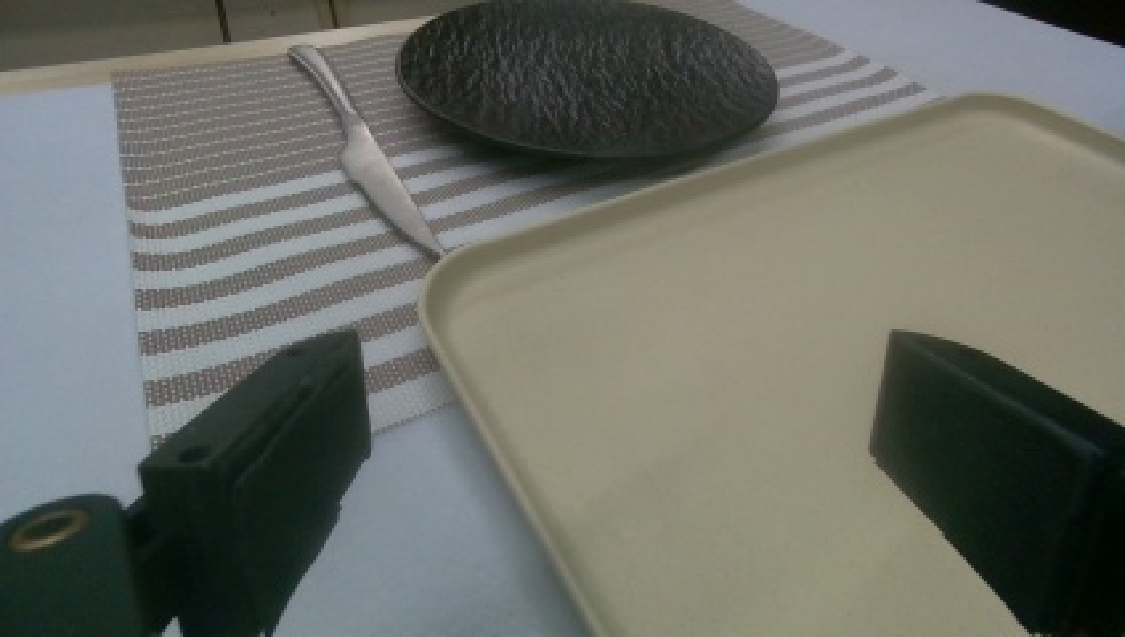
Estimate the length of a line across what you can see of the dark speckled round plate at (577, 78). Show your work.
Actual size ≈ 20.4 cm
Edge pixels: (401, 79), (776, 79)
Size in the image = 776 − 401 = 375 px
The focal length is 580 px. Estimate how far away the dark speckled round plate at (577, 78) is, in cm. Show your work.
Distance from the camera = focal length × actual size ÷ size in the image = 580 × 20.4 ÷ 375 = 31.6 cm
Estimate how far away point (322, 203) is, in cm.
25.3
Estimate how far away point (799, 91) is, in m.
0.359
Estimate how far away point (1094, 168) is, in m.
0.317
